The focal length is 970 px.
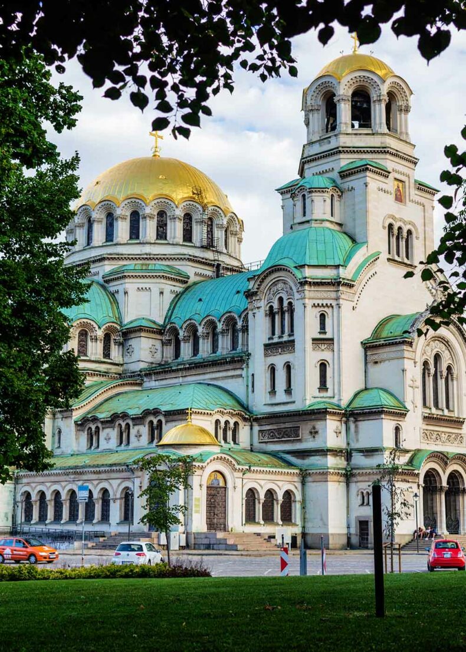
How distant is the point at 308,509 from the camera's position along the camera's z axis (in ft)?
188

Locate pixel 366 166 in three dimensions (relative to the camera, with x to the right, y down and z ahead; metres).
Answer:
(8.32, -9.98, 60.97)

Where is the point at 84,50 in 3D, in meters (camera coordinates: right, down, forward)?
(-1.69, -3.12, 11.06)

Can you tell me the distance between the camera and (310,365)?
5775 cm

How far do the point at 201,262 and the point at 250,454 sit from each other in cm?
2168

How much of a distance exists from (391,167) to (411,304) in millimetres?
9002

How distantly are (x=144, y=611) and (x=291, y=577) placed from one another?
9807 mm

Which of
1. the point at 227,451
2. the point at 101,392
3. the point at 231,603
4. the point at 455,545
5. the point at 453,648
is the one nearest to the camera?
the point at 453,648

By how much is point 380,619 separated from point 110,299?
6022 centimetres

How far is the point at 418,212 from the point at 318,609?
52137mm

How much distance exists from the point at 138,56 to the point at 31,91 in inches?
543

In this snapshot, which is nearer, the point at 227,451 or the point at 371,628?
the point at 371,628

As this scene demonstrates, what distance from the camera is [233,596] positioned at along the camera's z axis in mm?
18141

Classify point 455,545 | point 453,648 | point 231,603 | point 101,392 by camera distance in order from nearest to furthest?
1. point 453,648
2. point 231,603
3. point 455,545
4. point 101,392

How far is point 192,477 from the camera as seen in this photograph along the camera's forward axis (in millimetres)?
52625

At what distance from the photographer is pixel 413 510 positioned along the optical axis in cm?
5641

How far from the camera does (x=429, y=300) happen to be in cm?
6488

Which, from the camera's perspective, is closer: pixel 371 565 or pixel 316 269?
pixel 371 565

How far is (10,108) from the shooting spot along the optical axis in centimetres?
2175

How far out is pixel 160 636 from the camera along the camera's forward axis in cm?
1282

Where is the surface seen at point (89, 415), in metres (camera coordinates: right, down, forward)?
(-9.64, 6.06, 65.69)

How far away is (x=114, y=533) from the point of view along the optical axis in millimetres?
55625

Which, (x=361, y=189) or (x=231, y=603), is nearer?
(x=231, y=603)
